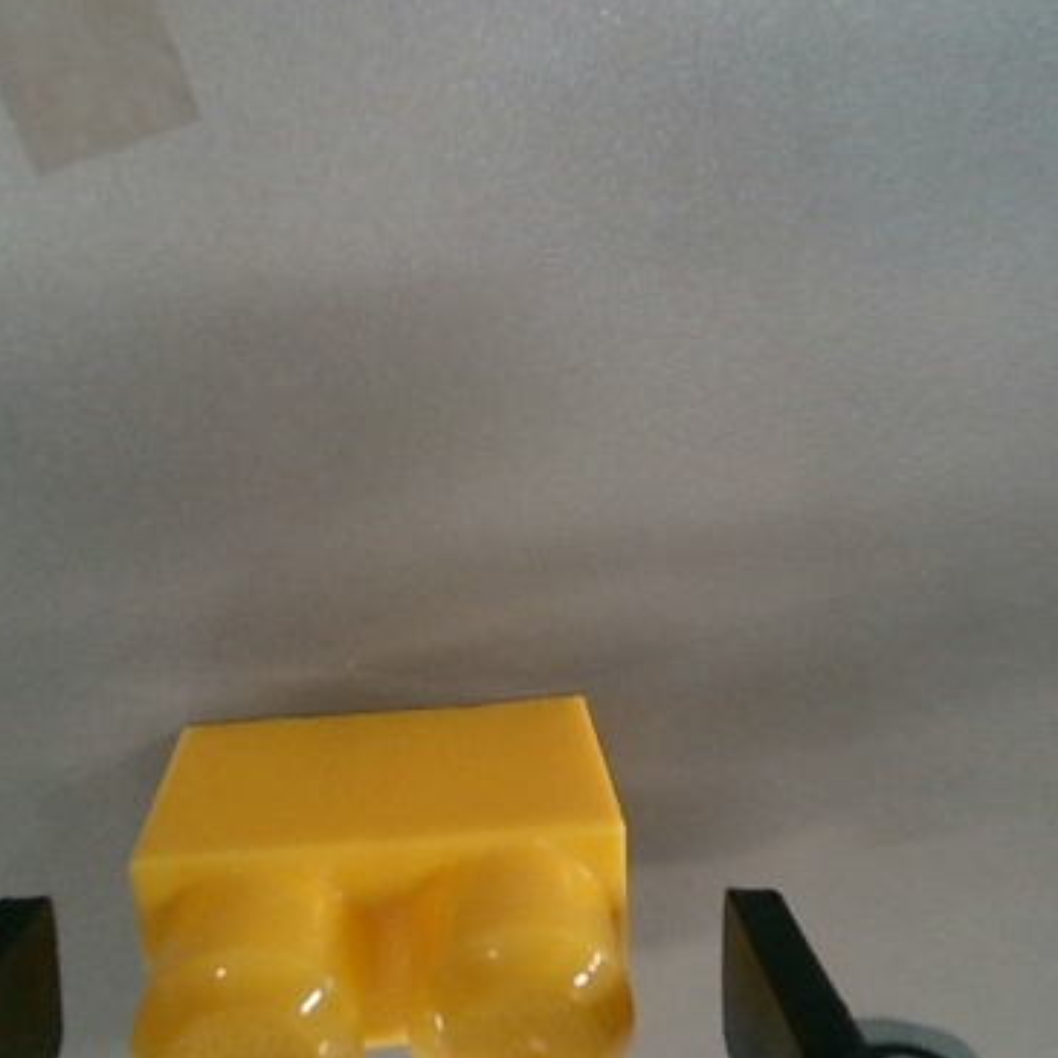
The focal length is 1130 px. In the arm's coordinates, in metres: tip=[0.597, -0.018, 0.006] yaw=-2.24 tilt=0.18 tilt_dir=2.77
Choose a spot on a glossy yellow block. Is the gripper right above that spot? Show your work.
Glossy yellow block: at (404, 876)
Spot straight below the gripper: (396, 915)
Gap right in the image ≈ 0.002 m
Gap up in the image ≈ 0.019 m
Image right, in the arm's axes = (cos(yaw), sin(yaw)) = (cos(-2.24), sin(-2.24)) = (-0.620, -0.784)
Image up, in the arm's axes = (-sin(yaw), cos(yaw)) = (0.784, -0.620)
Move = gap right × image right + gap up × image up = 0.002 × (-0.620, -0.784) + 0.019 × (0.784, -0.620) = (0.014, -0.013) m
New position = tip + move = (0.597, -0.018) + (0.014, -0.013) = (0.611, -0.031) m
Length of the move = √(0.014² + (-0.013)²) = 0.019 m
Lined up (within 0.02 m)? 0.019 < 0.02, so yes
